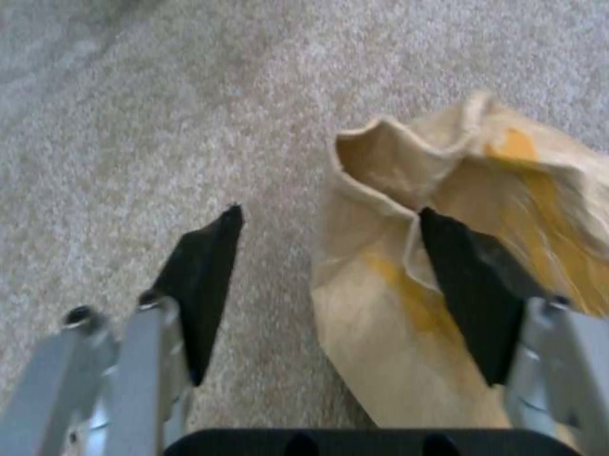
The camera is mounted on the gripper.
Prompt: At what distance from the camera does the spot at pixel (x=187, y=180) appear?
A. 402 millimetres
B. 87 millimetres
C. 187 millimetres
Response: C

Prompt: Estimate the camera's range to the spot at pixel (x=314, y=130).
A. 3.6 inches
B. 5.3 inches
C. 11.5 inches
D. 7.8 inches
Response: D

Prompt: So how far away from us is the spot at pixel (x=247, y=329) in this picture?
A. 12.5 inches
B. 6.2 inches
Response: B

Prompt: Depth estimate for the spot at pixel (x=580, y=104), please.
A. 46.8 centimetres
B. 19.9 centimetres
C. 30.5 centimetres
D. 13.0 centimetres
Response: B

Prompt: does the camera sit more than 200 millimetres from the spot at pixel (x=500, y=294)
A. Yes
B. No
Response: B

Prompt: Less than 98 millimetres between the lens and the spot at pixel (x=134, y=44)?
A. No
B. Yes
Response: A

